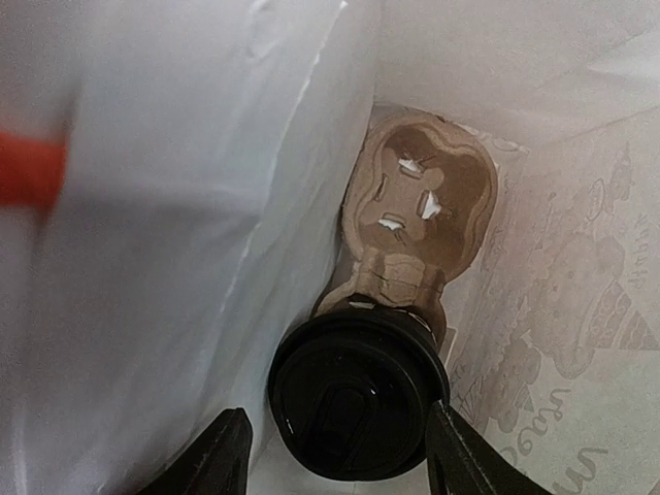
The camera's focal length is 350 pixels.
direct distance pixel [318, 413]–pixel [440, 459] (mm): 71
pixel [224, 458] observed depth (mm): 73
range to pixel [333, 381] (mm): 140
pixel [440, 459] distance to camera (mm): 81
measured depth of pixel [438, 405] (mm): 89
